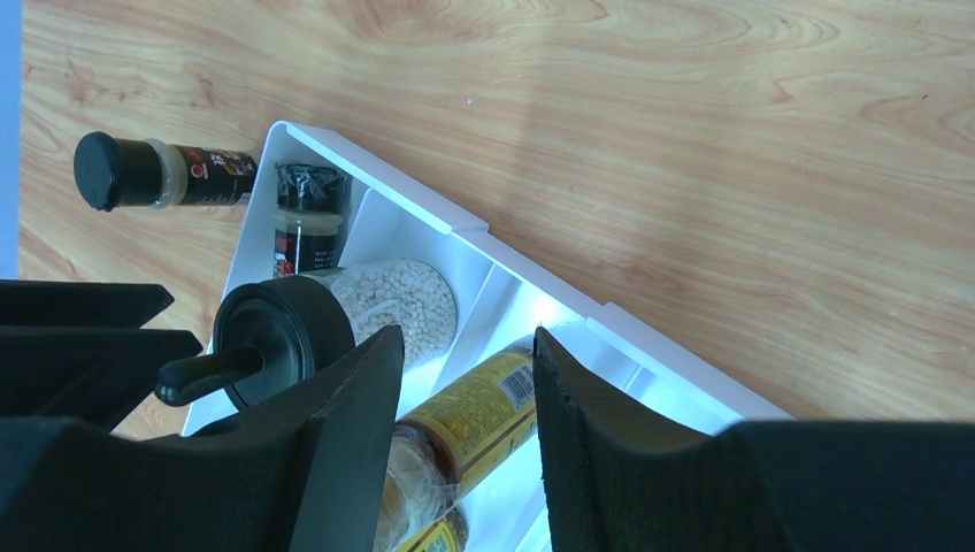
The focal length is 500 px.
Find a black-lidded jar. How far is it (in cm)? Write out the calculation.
Position in the image: (147, 173)
Edges: (159, 207), (168, 144)
Apparent span = sqrt((168 - 159)**2 + (207 - 144)**2) = 64 px
Physical span ~ 3.6 cm
Depth = focal length * physical span / apparent span = 500 * 3.6 / 64 = 28.1 cm
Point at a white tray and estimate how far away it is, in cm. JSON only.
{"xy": [654, 359], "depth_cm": 20.2}
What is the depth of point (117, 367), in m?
0.204
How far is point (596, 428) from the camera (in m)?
0.073
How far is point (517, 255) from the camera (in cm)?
25.6
